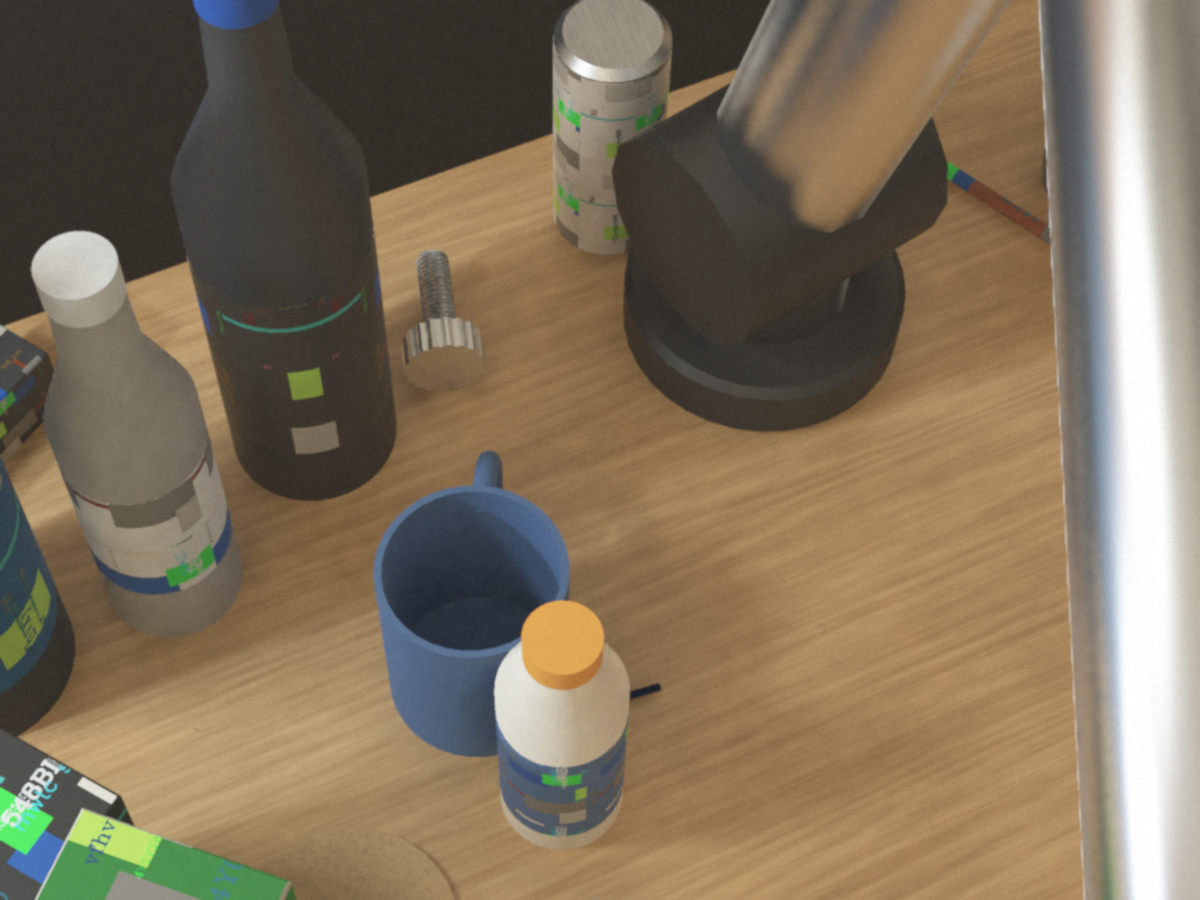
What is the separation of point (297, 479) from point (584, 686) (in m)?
0.226

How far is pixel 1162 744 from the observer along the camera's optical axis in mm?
477

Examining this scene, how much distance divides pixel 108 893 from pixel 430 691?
22.3cm

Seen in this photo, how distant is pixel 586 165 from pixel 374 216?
128mm

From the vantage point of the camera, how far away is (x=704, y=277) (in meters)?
0.906

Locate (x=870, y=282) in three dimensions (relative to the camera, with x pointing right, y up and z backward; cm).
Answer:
(12.7, 7.9, -98.3)

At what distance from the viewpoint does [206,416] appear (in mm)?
978

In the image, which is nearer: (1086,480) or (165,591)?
(1086,480)

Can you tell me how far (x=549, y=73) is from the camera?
5.095 ft

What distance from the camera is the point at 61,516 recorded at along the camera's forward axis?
94.9 cm

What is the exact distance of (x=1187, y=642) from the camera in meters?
0.476

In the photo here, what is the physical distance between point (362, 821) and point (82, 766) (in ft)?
0.400

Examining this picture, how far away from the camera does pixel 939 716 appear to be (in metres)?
0.905

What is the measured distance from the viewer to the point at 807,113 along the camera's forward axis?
2.615 feet

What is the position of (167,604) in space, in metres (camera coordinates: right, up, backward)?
(-0.184, -0.066, -0.892)

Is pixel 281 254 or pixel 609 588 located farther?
pixel 609 588

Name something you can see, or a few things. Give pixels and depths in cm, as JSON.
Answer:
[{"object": "bottle", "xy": [561, 728], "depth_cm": 77.8}, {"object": "bolt", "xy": [441, 334], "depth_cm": 96.0}]

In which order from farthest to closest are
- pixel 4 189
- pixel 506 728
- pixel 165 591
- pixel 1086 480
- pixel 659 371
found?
pixel 4 189
pixel 659 371
pixel 165 591
pixel 506 728
pixel 1086 480
